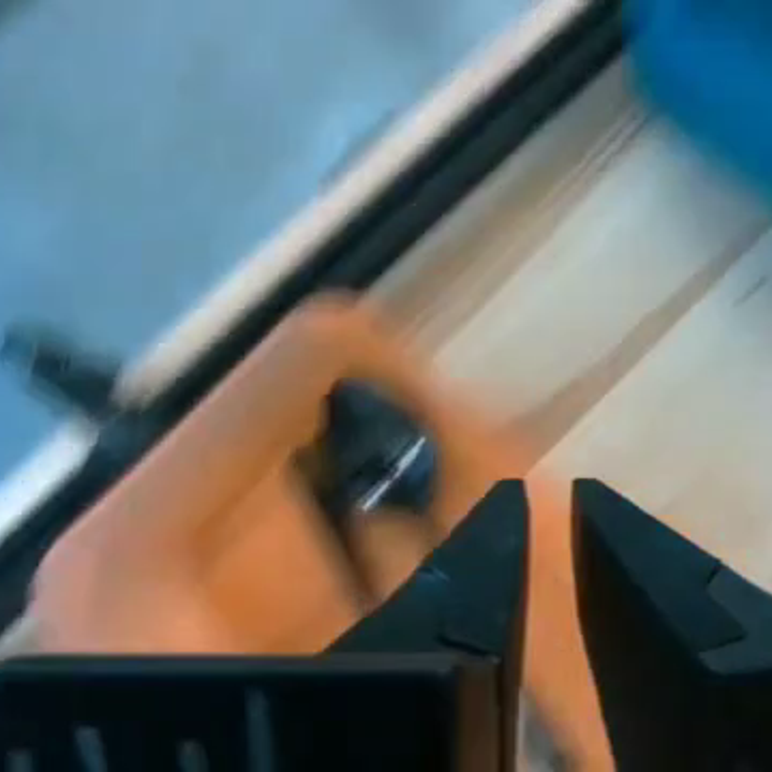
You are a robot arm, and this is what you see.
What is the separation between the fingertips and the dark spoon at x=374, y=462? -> 16.1 cm, roughly.
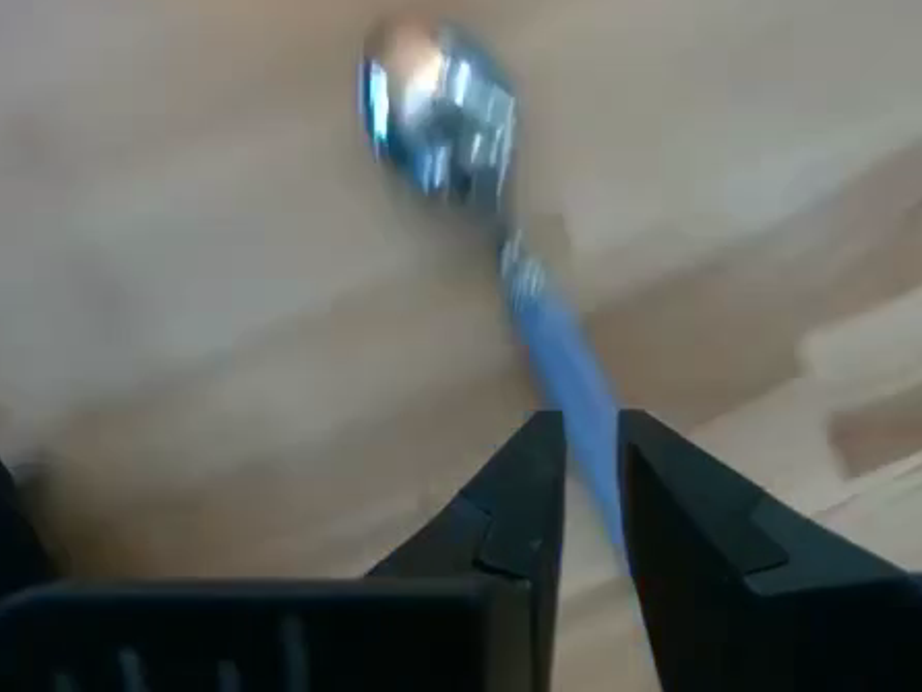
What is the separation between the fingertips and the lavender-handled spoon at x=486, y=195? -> 9.1 cm, roughly.
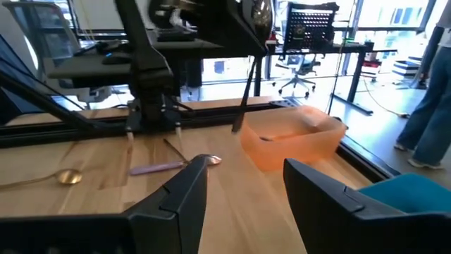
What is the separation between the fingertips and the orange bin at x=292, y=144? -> 32.1 cm, roughly.
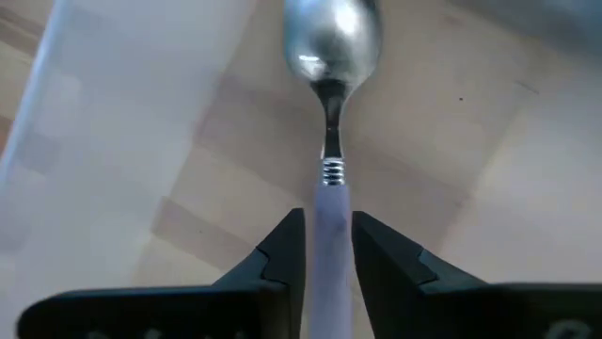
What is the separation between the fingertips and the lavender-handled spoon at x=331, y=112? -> 3.9 cm, roughly.
